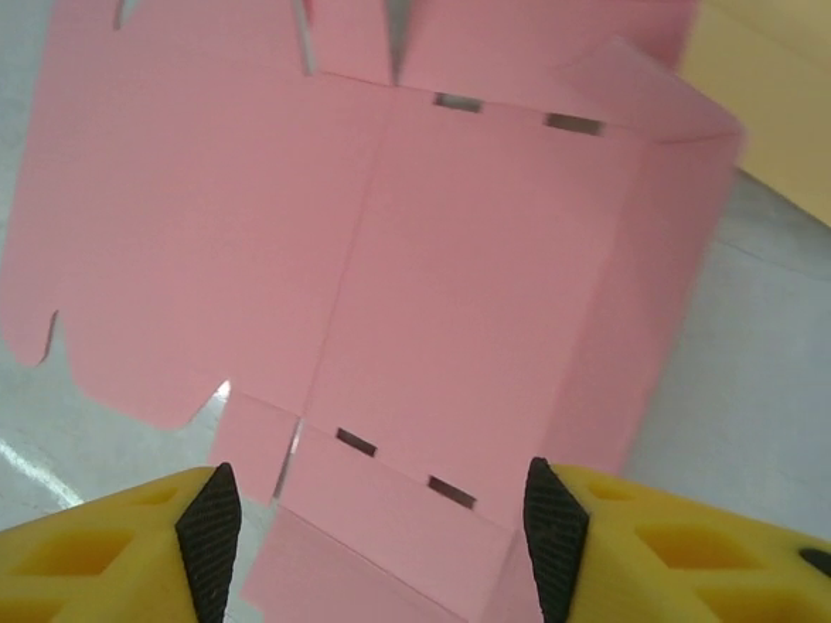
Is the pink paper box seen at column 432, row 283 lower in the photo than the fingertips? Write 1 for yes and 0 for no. 0
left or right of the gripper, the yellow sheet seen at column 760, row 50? Right
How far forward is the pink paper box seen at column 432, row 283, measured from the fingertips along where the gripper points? About 139 millimetres
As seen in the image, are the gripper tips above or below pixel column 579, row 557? Above
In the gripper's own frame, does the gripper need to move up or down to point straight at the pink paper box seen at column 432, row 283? Down
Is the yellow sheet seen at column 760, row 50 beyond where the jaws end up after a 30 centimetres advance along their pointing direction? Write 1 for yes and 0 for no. 0
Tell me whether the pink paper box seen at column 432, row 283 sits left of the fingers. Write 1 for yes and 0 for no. 0
